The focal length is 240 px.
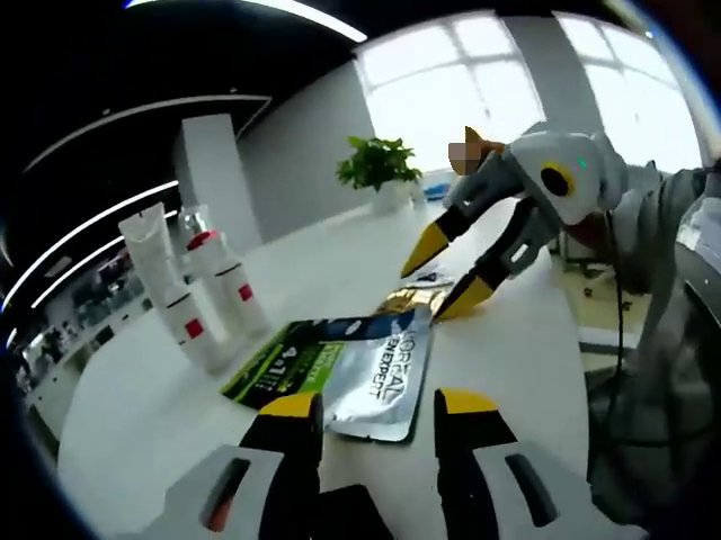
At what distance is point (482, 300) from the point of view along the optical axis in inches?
7.06

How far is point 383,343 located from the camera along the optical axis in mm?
179

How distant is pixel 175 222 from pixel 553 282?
5.749 metres

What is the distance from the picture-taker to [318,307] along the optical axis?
0.276 m

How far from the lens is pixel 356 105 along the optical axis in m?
2.096

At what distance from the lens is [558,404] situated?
0.278 ft

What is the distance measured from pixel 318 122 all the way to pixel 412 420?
3.125m

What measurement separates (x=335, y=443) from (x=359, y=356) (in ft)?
0.242

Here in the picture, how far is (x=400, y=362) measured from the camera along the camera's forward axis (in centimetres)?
15.5

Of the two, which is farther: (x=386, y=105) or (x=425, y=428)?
(x=386, y=105)

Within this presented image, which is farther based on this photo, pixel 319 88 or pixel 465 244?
pixel 319 88

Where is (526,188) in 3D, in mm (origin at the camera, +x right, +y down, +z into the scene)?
(126, -78, 154)

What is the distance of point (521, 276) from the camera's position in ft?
0.709

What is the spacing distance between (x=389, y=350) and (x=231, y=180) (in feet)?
10.256

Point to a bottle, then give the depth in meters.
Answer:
(230, 281), 0.213 meters

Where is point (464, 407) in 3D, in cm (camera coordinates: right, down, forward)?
(3.6, 4.8, 7.9)

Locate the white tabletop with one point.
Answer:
[147,416]

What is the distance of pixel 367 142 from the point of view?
0.963 meters

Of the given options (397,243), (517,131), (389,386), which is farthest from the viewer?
(517,131)
